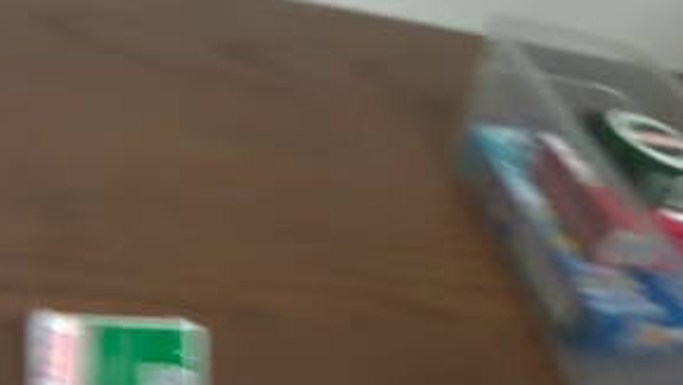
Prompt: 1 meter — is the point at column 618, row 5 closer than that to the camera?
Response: yes

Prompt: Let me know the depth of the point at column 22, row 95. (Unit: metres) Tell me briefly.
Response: Its depth is about 0.43 meters.

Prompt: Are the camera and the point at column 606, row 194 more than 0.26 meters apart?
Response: yes

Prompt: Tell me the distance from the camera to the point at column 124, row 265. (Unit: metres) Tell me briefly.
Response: The depth is 0.35 meters.

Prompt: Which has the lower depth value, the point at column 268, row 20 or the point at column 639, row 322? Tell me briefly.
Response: It's the point at column 639, row 322.

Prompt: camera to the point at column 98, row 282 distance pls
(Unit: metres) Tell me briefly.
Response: It's 0.34 meters away.

